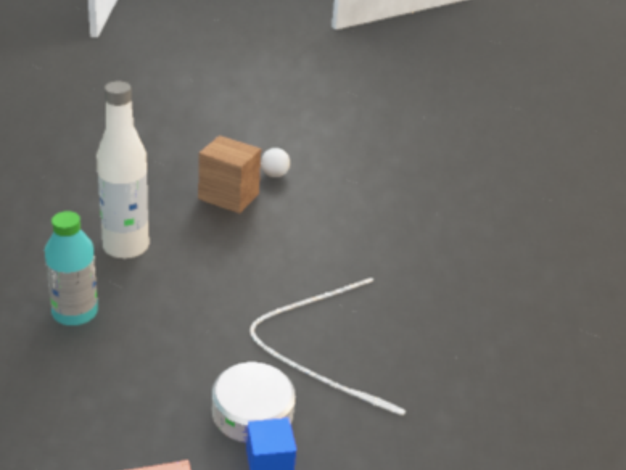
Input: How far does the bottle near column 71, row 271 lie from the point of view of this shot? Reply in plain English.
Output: Its depth is about 93.2 centimeters.
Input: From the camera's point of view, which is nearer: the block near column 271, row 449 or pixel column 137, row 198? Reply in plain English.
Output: That would be the block near column 271, row 449.
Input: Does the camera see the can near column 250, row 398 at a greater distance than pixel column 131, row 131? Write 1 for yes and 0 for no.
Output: 0
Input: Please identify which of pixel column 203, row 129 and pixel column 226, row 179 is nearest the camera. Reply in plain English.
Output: Should be pixel column 226, row 179.
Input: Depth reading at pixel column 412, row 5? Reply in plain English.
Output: Depth: 183.0 centimeters.
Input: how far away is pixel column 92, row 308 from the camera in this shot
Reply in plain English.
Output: The depth is 98.4 centimeters.
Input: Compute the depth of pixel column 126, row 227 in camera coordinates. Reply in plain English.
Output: Pixel column 126, row 227 sits about 105.8 centimeters away.
